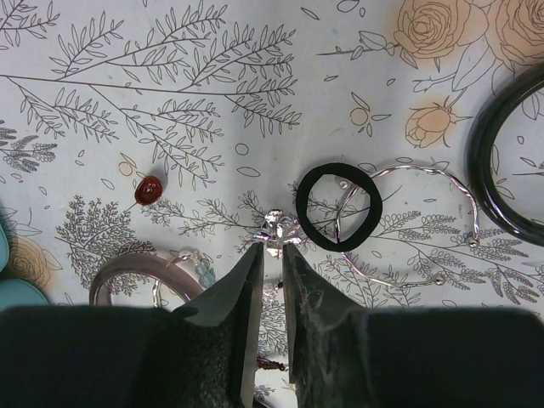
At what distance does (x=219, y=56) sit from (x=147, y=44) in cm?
3.4

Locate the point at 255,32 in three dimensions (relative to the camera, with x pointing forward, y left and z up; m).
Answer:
(0.140, 0.008, 0.074)

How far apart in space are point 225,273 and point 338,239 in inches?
2.52

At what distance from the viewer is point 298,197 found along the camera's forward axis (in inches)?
6.24

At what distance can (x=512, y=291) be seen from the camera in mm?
164

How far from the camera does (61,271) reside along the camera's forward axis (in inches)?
7.76

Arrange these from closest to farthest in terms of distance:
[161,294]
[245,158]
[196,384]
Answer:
[196,384], [245,158], [161,294]

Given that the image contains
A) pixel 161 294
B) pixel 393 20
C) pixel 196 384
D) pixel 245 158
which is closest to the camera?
pixel 196 384

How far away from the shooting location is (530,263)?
6.22 inches

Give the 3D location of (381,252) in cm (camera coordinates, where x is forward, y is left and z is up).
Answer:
(16.6, -5.3, -2.2)

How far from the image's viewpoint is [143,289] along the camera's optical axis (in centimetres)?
19.3

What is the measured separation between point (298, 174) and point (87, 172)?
0.110 m

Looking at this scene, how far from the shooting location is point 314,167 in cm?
15.6

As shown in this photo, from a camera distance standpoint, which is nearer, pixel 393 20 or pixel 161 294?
pixel 393 20

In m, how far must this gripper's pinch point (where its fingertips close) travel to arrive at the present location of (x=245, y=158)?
0.045

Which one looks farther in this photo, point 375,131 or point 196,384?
point 375,131

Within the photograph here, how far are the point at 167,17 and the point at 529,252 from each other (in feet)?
0.647

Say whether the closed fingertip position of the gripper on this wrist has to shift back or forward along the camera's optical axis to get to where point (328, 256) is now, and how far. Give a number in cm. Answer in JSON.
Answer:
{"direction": "forward", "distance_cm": 2.1}

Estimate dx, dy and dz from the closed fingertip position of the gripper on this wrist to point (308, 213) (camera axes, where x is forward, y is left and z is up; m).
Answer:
(0.013, -0.017, 0.016)

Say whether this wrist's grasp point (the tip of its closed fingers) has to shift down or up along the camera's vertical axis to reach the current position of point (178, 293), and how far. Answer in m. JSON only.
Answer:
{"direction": "down", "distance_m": 0.025}

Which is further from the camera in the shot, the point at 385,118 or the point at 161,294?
the point at 161,294

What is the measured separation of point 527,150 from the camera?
0.461ft

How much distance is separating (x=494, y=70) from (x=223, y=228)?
0.139 metres

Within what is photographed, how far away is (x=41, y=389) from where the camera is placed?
0.029 metres

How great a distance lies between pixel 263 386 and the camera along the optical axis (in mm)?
206

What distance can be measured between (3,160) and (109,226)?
6.6 centimetres

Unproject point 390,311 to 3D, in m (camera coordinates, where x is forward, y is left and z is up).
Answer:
(0.034, -0.012, -0.010)
